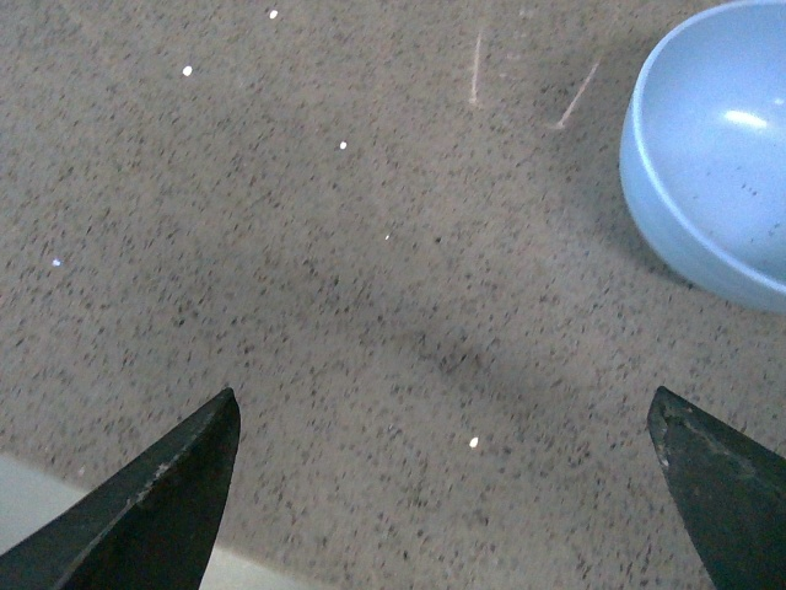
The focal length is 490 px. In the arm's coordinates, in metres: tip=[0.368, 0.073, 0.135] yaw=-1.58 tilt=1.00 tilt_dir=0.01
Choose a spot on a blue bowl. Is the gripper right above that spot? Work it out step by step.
Blue bowl: at (703, 150)
Where the gripper would land: (414, 475)
Gap right in the picture ≈ 0.144 m
Gap up in the picture ≈ 0.152 m
Picture right, in the arm's axes = (cos(yaw), sin(yaw)) = (cos(-1.58), sin(-1.58)) = (-0.009, -1.000)
Picture up, in the arm's axes = (-sin(yaw), cos(yaw)) = (1.000, -0.009)
Move = gap right · picture right + gap up · picture up = 0.144 · (-0.009, -1.000) + 0.152 · (1.000, -0.009) = (0.151, -0.145) m
Goal = tip + move = (0.368, 0.073) + (0.151, -0.145) = (0.519, -0.072) m
Length of the move = √(0.151² + (-0.145)²) = 0.209 m
Lined up (within 0.02 m)? 0.209 ≥ 0.02, so no
